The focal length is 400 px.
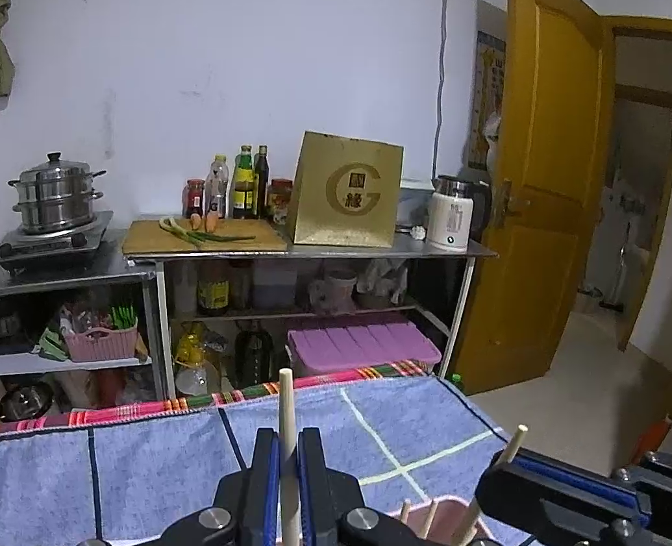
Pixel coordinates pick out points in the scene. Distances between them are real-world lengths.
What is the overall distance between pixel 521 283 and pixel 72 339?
1.681 metres

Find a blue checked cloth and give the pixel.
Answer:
(36, 500)

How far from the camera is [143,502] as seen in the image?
30.8 cm

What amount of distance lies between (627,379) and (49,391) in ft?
10.246

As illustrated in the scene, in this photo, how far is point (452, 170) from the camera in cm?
173.5

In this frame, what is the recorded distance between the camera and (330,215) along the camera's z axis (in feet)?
3.678

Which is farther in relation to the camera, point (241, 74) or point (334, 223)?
point (241, 74)

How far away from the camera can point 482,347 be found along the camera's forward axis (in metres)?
1.618

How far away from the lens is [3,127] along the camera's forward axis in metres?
0.990

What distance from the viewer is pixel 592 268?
3233mm

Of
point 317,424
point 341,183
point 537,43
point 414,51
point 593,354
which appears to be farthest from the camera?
point 593,354

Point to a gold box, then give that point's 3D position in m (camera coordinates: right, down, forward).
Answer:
[348,191], at (0.037, -0.226, 1.096)

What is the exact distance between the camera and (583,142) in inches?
58.82

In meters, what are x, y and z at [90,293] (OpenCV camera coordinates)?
(-0.677, 0.037, 0.960)

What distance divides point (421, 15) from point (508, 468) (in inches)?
70.83

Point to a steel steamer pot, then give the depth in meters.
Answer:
[57, 195], 0.901 meters

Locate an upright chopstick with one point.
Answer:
(287, 415)

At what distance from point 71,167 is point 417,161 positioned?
1.311 m

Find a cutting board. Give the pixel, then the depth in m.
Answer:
(149, 239), 1.018 m

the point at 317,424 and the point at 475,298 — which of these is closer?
the point at 317,424

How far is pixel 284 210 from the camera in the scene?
1.399 metres

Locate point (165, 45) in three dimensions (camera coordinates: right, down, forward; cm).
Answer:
(-56.2, -83.7, 115.7)
